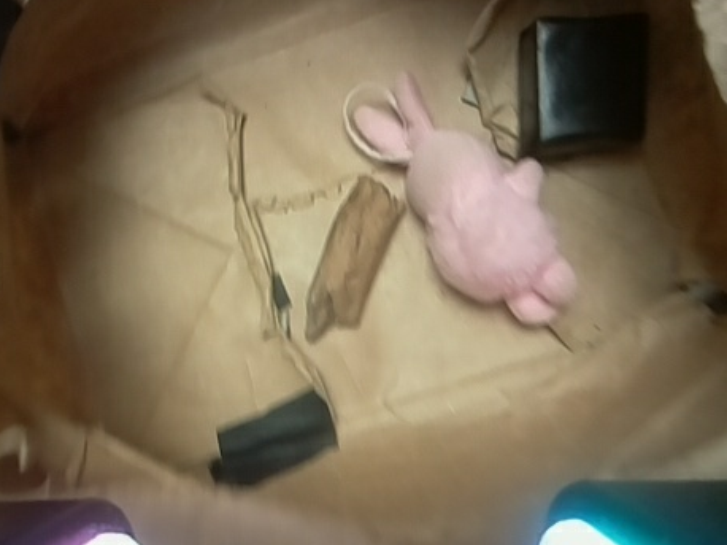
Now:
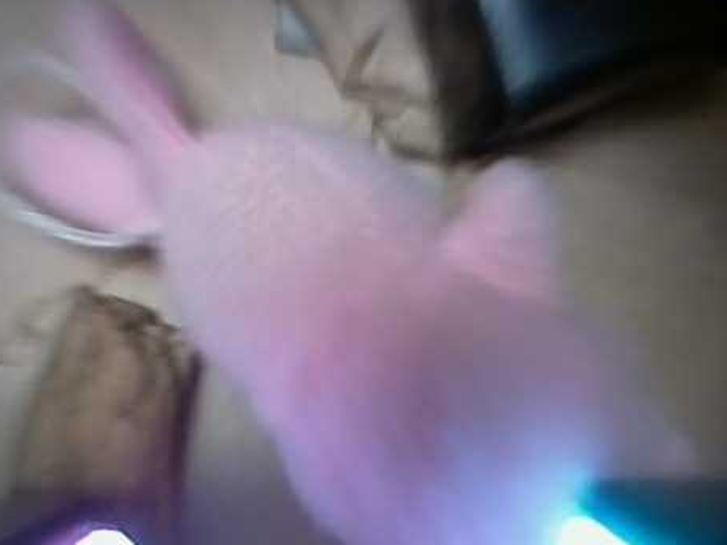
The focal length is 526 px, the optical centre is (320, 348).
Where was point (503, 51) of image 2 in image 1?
[542, 125]
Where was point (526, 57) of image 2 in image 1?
[550, 126]
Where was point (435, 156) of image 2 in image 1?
[513, 158]
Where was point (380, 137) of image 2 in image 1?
[493, 144]
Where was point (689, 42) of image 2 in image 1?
[609, 133]
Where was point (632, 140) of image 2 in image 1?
[595, 169]
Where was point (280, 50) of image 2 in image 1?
[462, 101]
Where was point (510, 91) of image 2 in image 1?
[541, 136]
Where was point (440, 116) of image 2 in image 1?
[518, 143]
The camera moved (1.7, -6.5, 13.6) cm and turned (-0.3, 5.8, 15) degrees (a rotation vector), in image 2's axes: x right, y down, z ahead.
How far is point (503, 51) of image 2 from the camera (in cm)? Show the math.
Match in image 1: (542, 125)
Lens distortion: too large to triangulate
Depth ~ 6.3 cm
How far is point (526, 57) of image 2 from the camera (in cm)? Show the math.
Match in image 1: (550, 126)
Lens distortion: too large to triangulate
Depth ~ 6.3 cm
